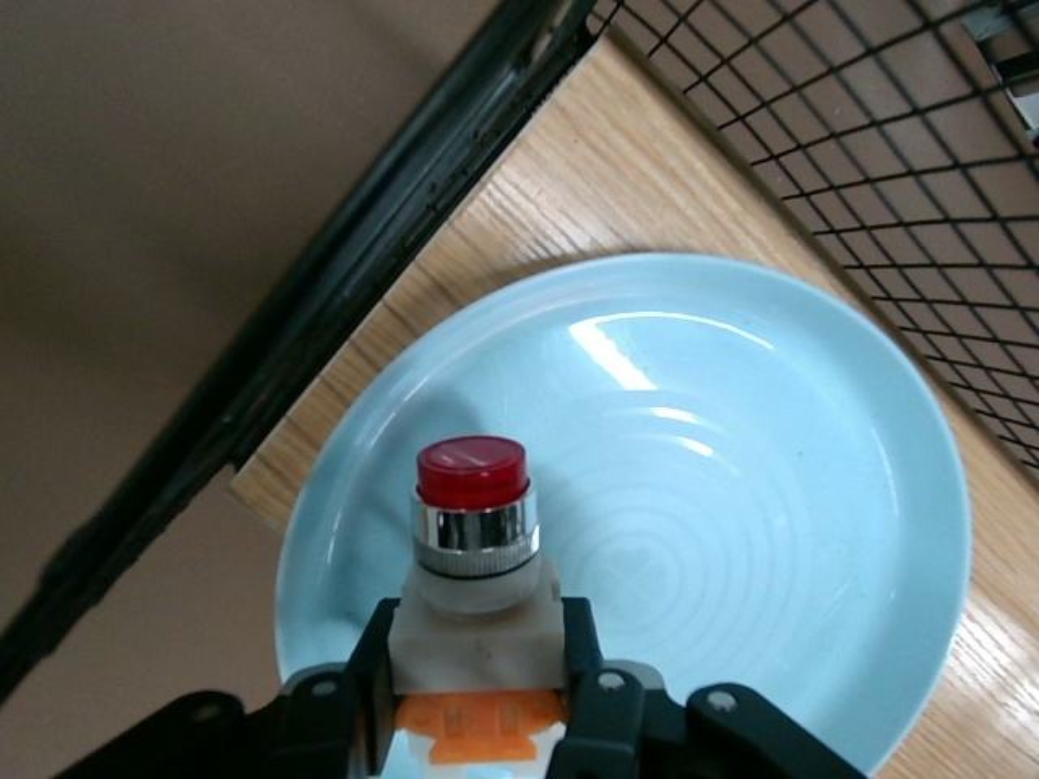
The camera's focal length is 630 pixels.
Not the pixel distance, the real one: how far is the plate located at 749,471 from the red button located at 471,471?
Options: 3.6 inches | 6.6 inches | 1.9 inches | 12.3 inches
-> 3.6 inches
What's the actual width across the red button?
Options: 1.3 inches | 0.9 inches | 2.0 inches
-> 0.9 inches
What distance separates the plate from the camera?
Options: 6.9 inches | 3.5 inches | 13.6 inches
-> 6.9 inches
What's the z-distance of the red button from the camera?
Options: 4.9 inches | 7.1 inches
-> 4.9 inches
